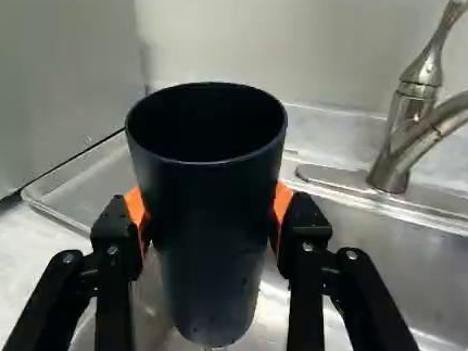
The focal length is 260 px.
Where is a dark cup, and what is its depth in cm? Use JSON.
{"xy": [205, 141], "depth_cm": 17.7}
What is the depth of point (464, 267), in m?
0.337
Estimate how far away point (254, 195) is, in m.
0.109
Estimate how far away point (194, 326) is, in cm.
16.5
